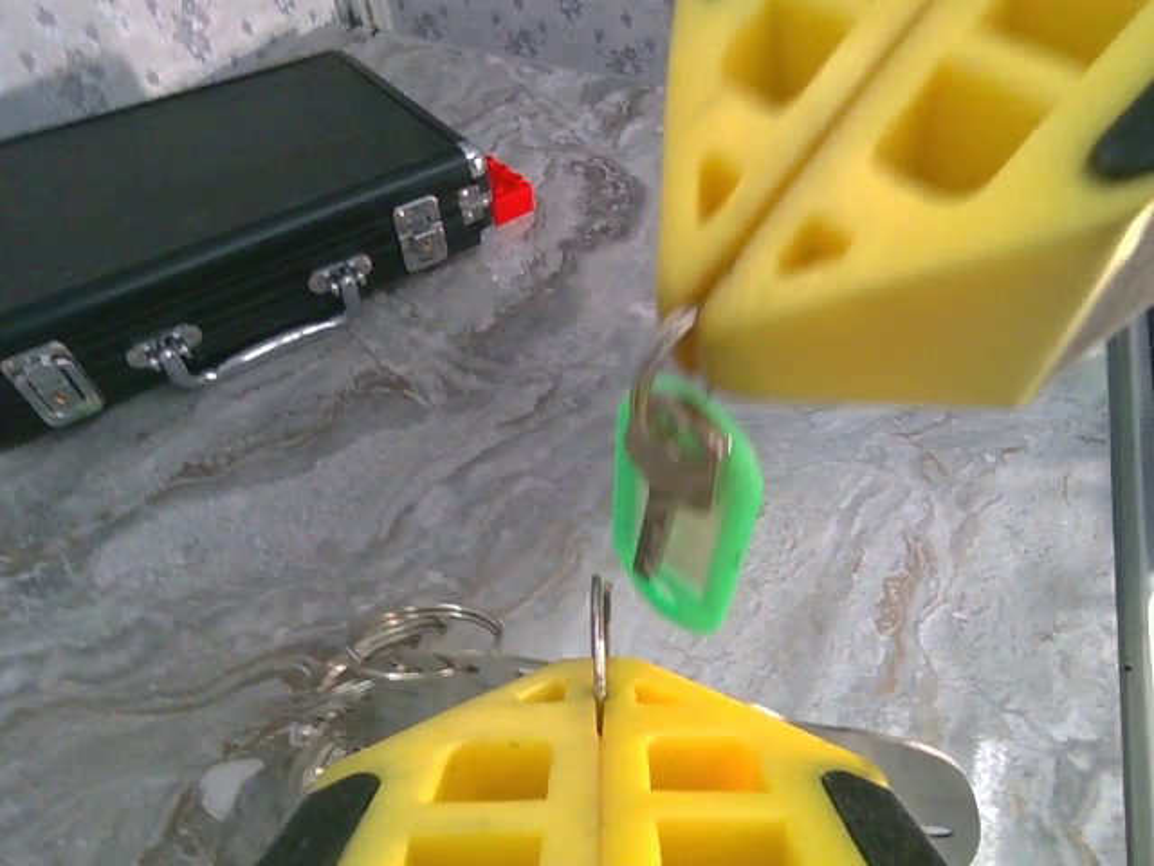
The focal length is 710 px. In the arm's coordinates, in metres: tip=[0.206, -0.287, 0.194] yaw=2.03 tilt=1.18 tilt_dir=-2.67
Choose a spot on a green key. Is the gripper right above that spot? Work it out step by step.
Green key: pixel (686, 497)
Where the gripper would land: below the image
Gap right in the image: about 0.011 m
Gap up in the image: about 0.013 m
Image right, in the arm's axes = (cos(yaw), sin(yaw)) = (cos(2.03), sin(2.03)) = (-0.443, 0.896)
Image up, in the arm's axes = (-sin(yaw), cos(yaw)) = (-0.896, -0.443)
Move = gap right * image right + gap up * image up = 0.011 * (-0.443, 0.896) + 0.013 * (-0.896, -0.443) = (-0.017, 0.004) m
New position = tip + move = (0.206, -0.287) + (-0.017, 0.004) = (0.189, -0.283) m
Distance to move = sqrt((-0.017)^2 + 0.004^2) = 0.017 m
Lined up (within 0.02 m)? 0.017 < 0.02, so yes
